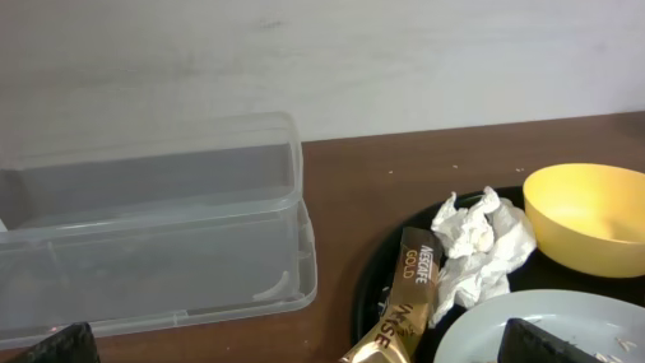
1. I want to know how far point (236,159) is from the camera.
45.6 centimeters.
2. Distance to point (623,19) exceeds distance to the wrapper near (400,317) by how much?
29.6 centimeters.
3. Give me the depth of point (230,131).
43.5 centimeters.
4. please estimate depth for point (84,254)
27.9 centimeters.
